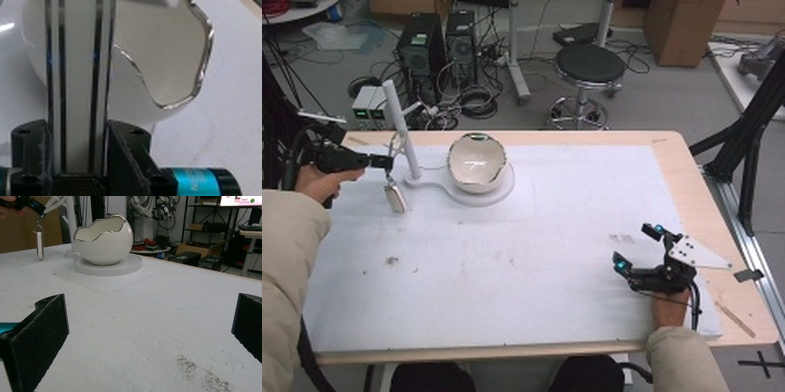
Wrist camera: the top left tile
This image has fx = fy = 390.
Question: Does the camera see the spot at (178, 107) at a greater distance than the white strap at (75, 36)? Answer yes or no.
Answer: yes

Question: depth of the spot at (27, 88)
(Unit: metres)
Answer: 0.258 metres

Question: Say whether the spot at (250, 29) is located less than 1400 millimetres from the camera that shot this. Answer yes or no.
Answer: yes

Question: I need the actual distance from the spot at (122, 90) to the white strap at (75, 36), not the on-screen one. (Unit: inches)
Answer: 5.5 inches

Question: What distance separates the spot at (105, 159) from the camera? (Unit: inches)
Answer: 3.6 inches

